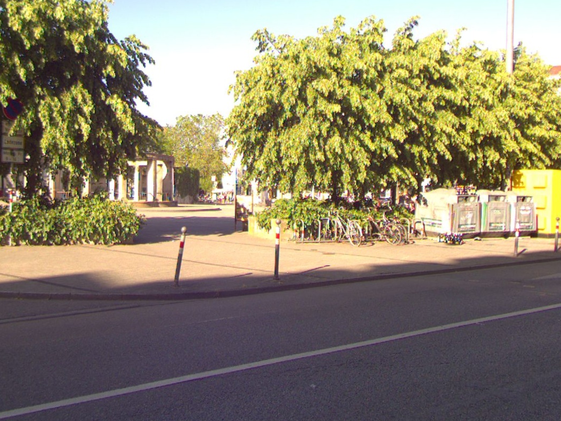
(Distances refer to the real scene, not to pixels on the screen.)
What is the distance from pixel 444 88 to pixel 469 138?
84.9 inches

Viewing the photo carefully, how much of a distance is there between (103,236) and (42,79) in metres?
5.42

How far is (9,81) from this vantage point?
11.9m

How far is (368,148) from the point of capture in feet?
58.0

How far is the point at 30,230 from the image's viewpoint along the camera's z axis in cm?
1274

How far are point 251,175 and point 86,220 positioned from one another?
21.0ft

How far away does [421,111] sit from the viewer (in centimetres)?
1765

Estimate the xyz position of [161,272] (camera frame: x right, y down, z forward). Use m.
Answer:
(-2.20, 1.10, 9.51)

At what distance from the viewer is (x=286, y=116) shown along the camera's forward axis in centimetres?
1768

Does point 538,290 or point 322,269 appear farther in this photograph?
point 322,269

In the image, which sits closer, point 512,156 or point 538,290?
point 538,290

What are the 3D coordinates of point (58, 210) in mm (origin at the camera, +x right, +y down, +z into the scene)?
(-6031, 8, 13634)

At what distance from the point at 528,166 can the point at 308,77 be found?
402 inches

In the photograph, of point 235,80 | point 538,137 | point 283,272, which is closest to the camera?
point 283,272

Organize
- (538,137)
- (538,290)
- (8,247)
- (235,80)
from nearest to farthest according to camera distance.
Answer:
(538,290) → (8,247) → (235,80) → (538,137)

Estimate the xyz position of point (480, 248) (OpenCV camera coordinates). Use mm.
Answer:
(5376, 973, 15352)

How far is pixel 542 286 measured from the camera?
9.52 m

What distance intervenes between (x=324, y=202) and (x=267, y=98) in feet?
11.7

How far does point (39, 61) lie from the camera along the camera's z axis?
12.3m

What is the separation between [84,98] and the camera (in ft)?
40.9

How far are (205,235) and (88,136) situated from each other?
4.49 metres

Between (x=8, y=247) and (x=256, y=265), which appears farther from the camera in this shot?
(x=8, y=247)

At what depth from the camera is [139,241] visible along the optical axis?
45.3ft
